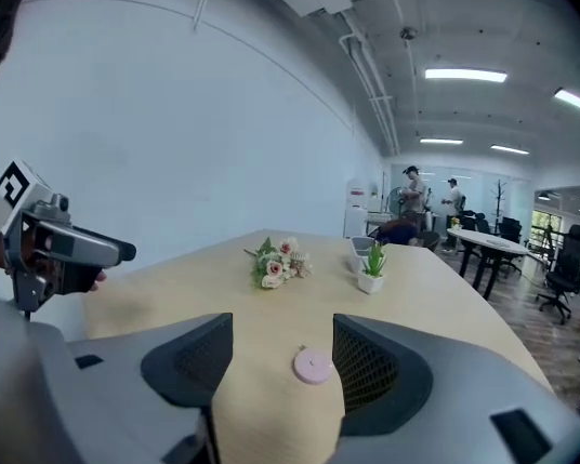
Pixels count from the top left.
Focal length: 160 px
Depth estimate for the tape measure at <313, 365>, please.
18 cm, roughly.
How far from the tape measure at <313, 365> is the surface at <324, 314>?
The distance is about 13 cm.
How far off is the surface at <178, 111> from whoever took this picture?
Its depth is about 60 cm.
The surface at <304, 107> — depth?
That's 142 cm.
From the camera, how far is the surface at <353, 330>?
Maybe 8 cm.
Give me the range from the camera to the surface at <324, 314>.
It's about 30 cm away.
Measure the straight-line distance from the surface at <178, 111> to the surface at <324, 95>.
Around 188 cm.
